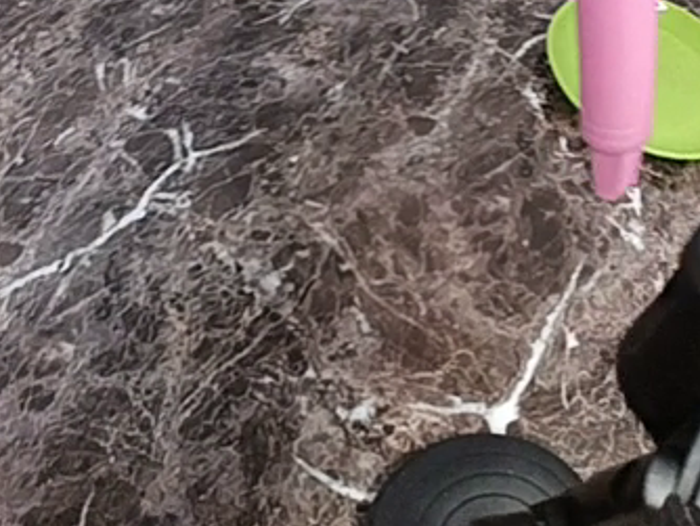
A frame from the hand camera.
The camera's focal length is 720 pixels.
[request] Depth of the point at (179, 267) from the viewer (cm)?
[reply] I'd estimate 36.8 centimetres.
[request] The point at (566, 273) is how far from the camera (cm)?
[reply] The depth is 37.9 centimetres.
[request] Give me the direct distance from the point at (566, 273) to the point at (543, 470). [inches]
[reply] My estimate is 4.5 inches.
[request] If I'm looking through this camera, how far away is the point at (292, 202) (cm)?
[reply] That's 38.9 centimetres.
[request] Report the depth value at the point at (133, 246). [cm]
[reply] Roughly 37.0 centimetres from the viewpoint.
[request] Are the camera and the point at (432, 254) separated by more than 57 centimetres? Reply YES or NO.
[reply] NO
